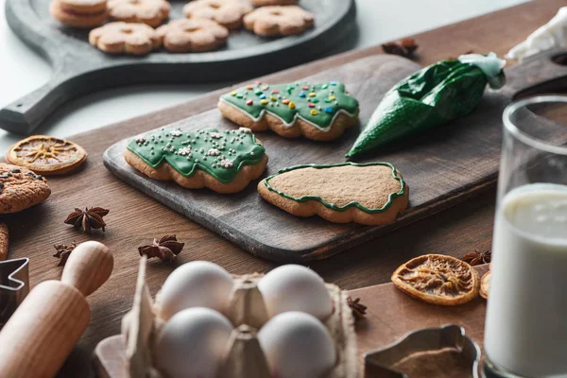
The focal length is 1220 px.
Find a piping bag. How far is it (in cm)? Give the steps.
Location: (431, 98)
Edge pixels: (346, 155), (505, 60)
Apparent size = √((505 − 346)² + (155 − 60)²) = 185 px
Real size ≈ 14.2 cm
Distance from the camera = focal length × real size / apparent size = 1220 × 14.2 / 185 = 93.6 cm
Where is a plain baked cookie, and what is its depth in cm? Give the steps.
Location: (339, 191)
Edge pixels: (258, 189), (407, 195)
Apparent size = √((407 − 258)² + (195 − 189)²) = 149 px
Real size ≈ 10.2 cm
Distance from the camera = focal length × real size / apparent size = 1220 × 10.2 / 149 = 83.5 cm
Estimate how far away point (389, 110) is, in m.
0.922
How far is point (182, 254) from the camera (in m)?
0.808
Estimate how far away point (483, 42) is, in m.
1.112
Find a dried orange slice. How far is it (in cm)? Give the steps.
Location: (438, 280)
Edge pixels: (392, 274), (479, 284)
Apparent size = √((479 − 392)² + (284 − 274)²) = 88 px
Real size ≈ 5.3 cm
Distance from the camera = focal length × real size / apparent size = 1220 × 5.3 / 88 = 73.5 cm
